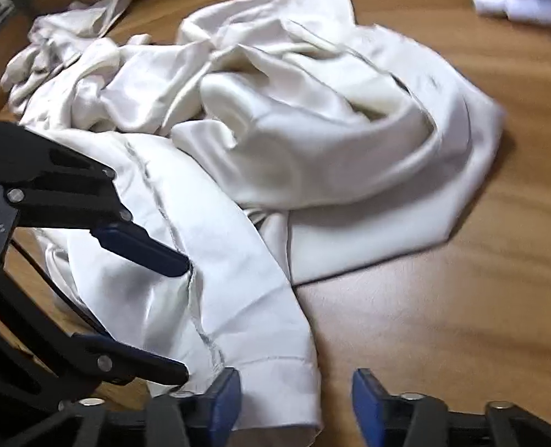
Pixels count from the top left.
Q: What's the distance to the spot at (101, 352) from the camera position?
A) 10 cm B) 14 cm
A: B) 14 cm
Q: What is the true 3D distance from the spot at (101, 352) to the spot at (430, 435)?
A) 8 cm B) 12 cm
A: B) 12 cm
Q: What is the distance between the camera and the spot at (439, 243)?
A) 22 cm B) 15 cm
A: A) 22 cm
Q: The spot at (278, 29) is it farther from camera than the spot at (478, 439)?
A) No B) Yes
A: B) Yes
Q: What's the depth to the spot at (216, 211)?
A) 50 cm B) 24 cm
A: B) 24 cm
